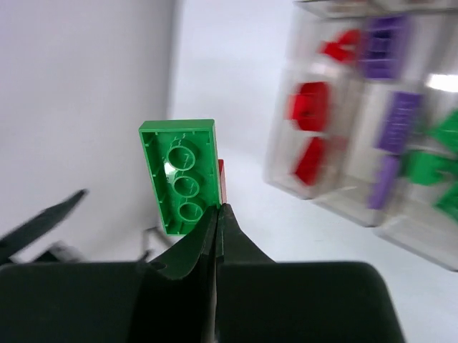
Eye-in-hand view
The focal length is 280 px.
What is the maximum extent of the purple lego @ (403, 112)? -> 0.061 m
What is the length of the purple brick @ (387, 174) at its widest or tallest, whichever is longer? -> 0.060 m
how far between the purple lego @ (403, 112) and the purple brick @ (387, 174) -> 0.066 m
